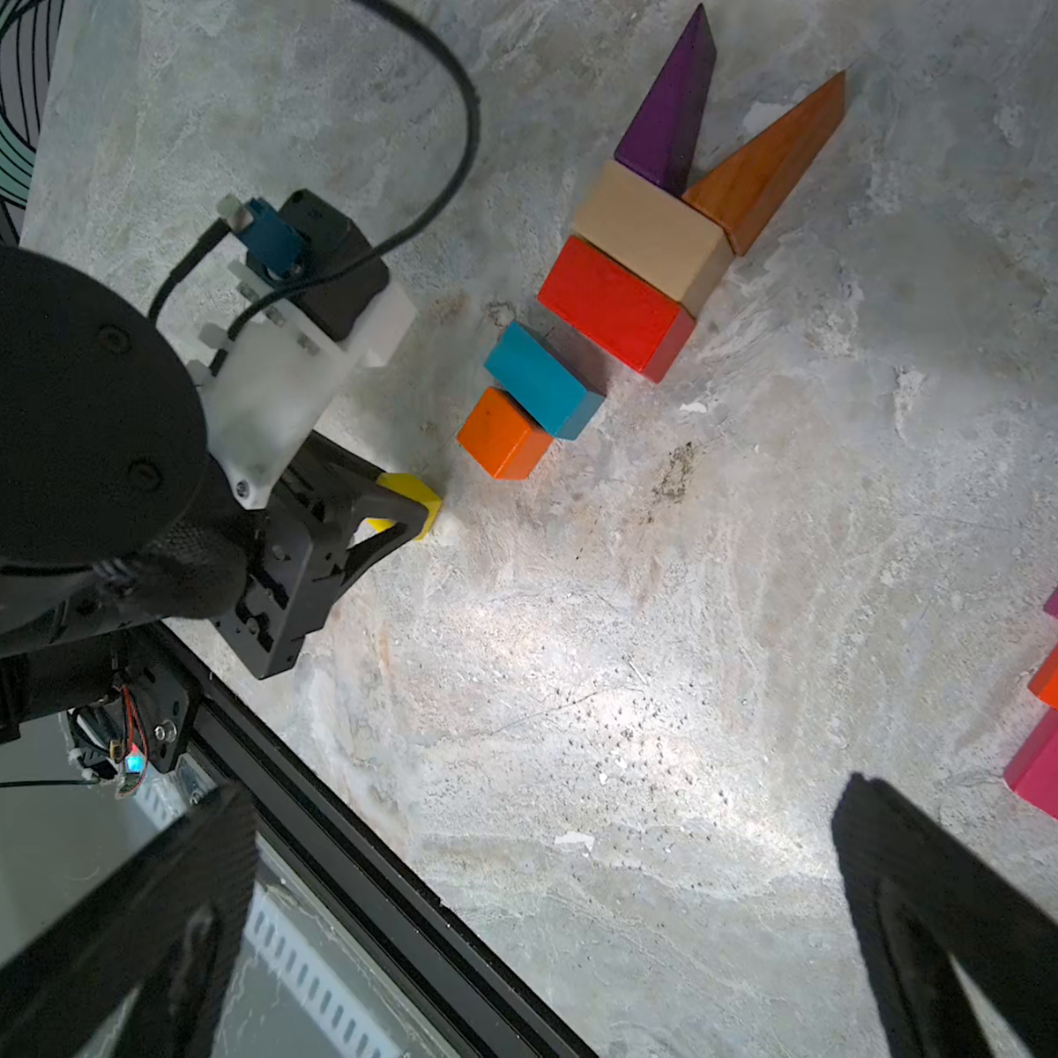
Query: Can I get the width of the orange cube? (in inches) Just the number.
Result: 1.5
Query: dist the teal cuboid near x=540, y=376 to the red block near x=614, y=301? (in inches) Just the number.
Result: 1.7
Query: Which one is deeper in the image, the yellow block near x=412, y=501 or the brown wedge near x=769, y=165?
Result: yellow block
Query: Using depth, how far is the purple wedge near x=670, y=111 from the brown wedge near x=769, y=165? (in inches) Just the number.
Result: 1.9
Query: How far does the teal cuboid lie from the point of view of this shot? (in inches) Just the number.
Result: 10.4
